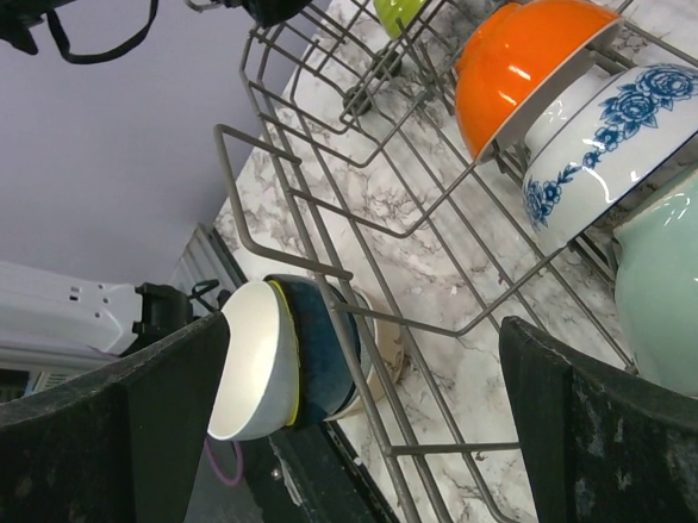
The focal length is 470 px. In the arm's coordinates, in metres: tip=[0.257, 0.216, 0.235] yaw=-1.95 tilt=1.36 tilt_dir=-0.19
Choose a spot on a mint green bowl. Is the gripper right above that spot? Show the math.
Mint green bowl: at (690, 286)
Spot straight below the gripper: (604, 397)
Offset right in the picture ≈ 0.078 m
Offset up in the picture ≈ 0.017 m
Picture right, in the arm's axes = (cos(yaw), sin(yaw)) = (cos(-1.95), sin(-1.95)) = (-0.370, -0.929)
Picture up, in the arm's axes = (-sin(yaw), cos(yaw)) = (0.929, -0.370)
Move = offset right × picture right + offset up × picture up = 0.078 × (-0.370, -0.929) + 0.017 × (0.929, -0.370) = (-0.013, -0.079) m
Goal = tip + move = (0.257, 0.216) + (-0.013, -0.079) = (0.244, 0.137) m
Distance to move = √((-0.013)² + (-0.079)²) = 0.080 m
Lined up (within 0.02 m)? 0.080 ≥ 0.02, so no
